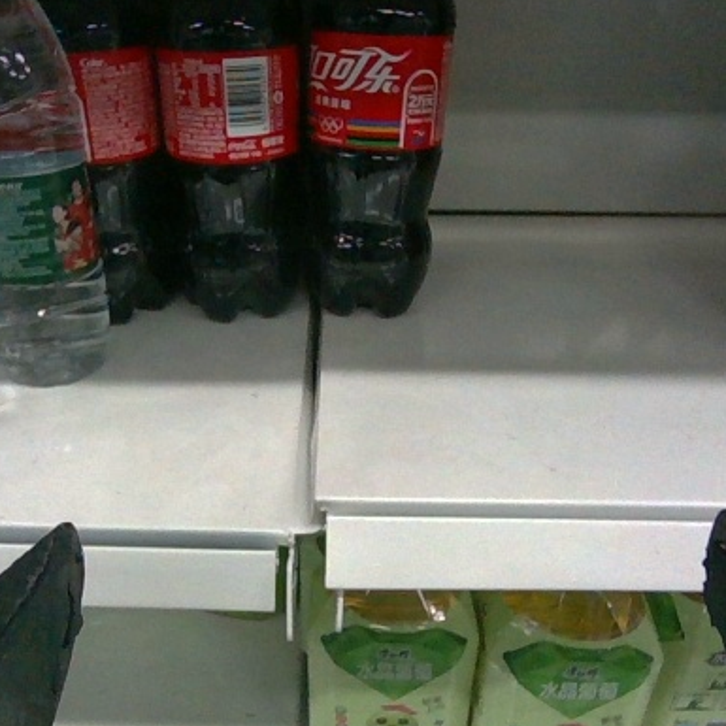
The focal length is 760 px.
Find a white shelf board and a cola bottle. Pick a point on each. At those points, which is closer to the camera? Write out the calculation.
White shelf board: at (479, 489), depth ≈ 31.8 cm
Cola bottle: at (383, 6), depth ≈ 38.0 cm
Compare the depths: 31.8 < 38.0
Closer to the camera: white shelf board
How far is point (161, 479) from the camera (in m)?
0.34
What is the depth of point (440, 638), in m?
0.41
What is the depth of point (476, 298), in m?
0.49
